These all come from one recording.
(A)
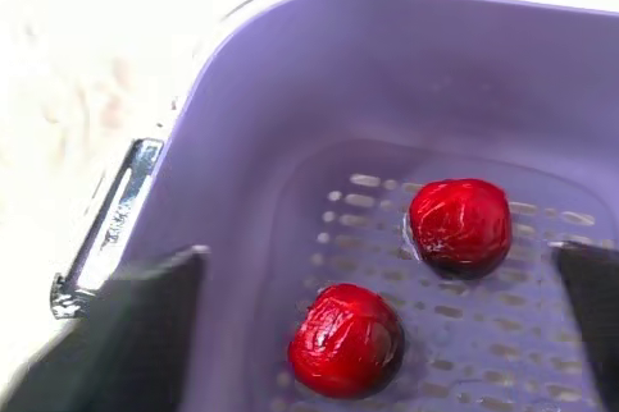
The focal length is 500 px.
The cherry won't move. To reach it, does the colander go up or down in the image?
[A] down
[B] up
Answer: A
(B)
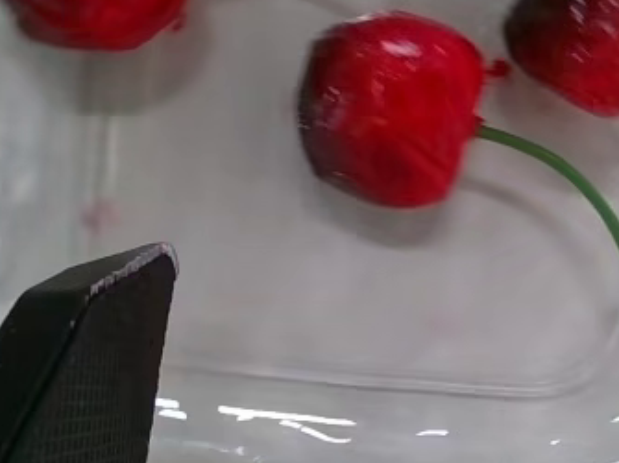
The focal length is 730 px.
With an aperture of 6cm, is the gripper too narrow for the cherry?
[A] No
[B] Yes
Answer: A
